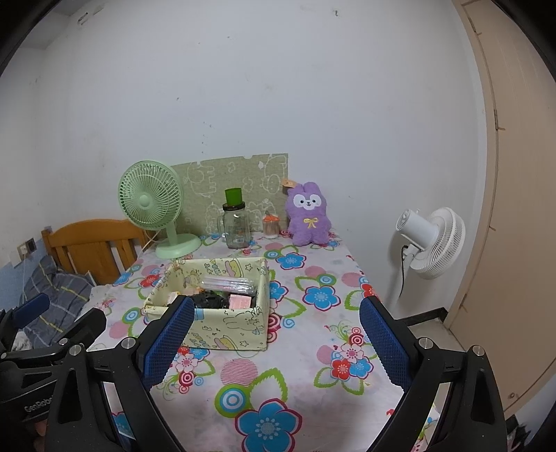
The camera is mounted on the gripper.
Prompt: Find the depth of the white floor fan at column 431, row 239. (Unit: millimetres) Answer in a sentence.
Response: The picture puts the white floor fan at column 431, row 239 at a depth of 621 mm.

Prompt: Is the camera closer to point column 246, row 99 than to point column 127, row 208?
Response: no

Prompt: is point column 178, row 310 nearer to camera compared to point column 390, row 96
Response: yes

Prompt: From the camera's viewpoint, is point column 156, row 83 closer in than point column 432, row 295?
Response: yes

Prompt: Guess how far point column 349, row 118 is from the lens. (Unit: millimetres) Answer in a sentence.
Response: By my estimate, point column 349, row 118 is 648 mm from the camera.

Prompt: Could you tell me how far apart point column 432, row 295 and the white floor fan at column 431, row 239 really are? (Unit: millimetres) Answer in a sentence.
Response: The distance separating point column 432, row 295 and the white floor fan at column 431, row 239 is roughly 641 mm.

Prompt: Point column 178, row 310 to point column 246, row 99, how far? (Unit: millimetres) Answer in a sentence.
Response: In the real scene, point column 178, row 310 and point column 246, row 99 are separated by 734 mm, point to point.

